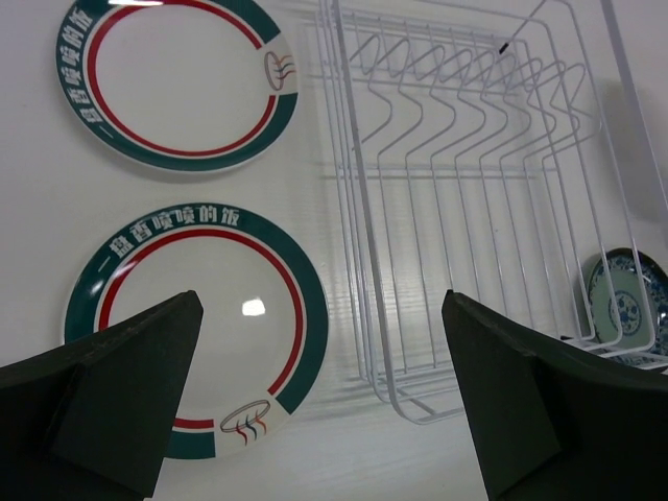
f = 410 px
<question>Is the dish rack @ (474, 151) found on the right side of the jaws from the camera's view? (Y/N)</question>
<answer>Y</answer>
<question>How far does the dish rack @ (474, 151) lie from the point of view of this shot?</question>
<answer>Depth: 0.47m.</answer>
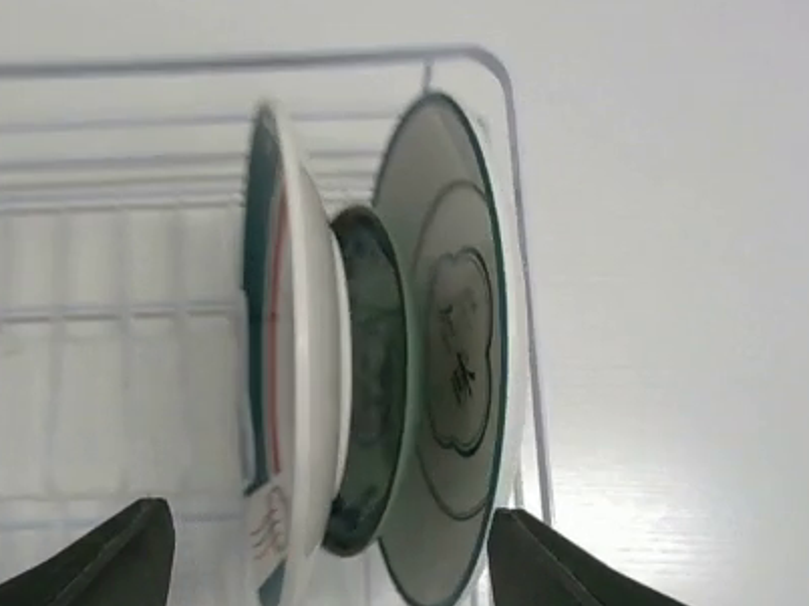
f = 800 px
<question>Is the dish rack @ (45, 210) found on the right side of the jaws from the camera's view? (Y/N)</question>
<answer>N</answer>
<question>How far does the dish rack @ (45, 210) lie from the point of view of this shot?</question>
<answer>Depth: 0.44m.</answer>
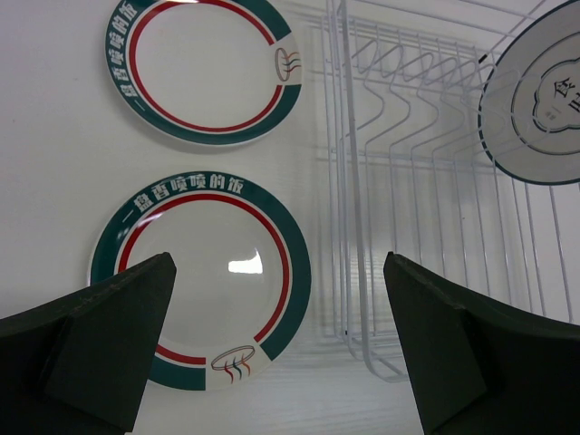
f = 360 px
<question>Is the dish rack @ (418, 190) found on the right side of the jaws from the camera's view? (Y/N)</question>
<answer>Y</answer>
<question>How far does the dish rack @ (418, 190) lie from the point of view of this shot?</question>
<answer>Depth: 0.43m.</answer>
